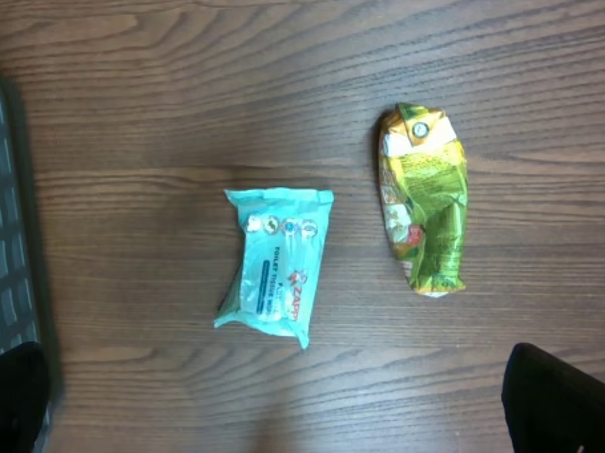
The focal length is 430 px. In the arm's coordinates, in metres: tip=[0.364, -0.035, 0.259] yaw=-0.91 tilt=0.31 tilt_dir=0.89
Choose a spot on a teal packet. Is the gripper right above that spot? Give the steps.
Teal packet: pixel (283, 214)
Going straight down, the gripper lands at: (289, 210)
Offset right in the picture ≈ -0.004 m
Offset up in the picture ≈ -0.003 m
Picture right, in the arm's axes = (cos(yaw), sin(yaw)) = (cos(-0.91), sin(-0.91)) = (0.614, -0.790)
Picture up, in the arm's axes = (-sin(yaw), cos(yaw)) = (0.790, 0.614)
Move = offset right × picture right + offset up × picture up = -0.004 × (0.614, -0.790) + (-0.003) × (0.790, 0.614) = (-0.005, 0.001) m
New position = tip + move = (0.364, -0.035) + (-0.005, 0.001) = (0.359, -0.034) m
Length of the move = √((-0.005)² + 0.001²) = 0.005 m
Lined up (within 0.02 m)? 0.005 < 0.02, so yes
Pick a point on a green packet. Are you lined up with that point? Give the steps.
Green packet: pixel (422, 154)
Going straight down, the gripper lands at: (289, 210)
Offset right in the picture ≈ 0.090 m
Offset up in the picture ≈ 0.045 m
Picture right, in the arm's axes = (cos(yaw), sin(yaw)) = (cos(-0.91), sin(-0.91)) = (0.614, -0.790)
Picture up, in the arm's axes = (-sin(yaw), cos(yaw)) = (0.790, 0.614)
Move = offset right × picture right + offset up × picture up = 0.090 × (0.614, -0.790) + 0.045 × (0.790, 0.614) = (0.091, -0.043) m
New position = tip + move = (0.364, -0.035) + (0.091, -0.043) = (0.455, -0.078) m
Length of the move = √(0.091² + (-0.043)²) = 0.101 m
Lined up (within 0.02 m)? 0.101 ≥ 0.02, so no
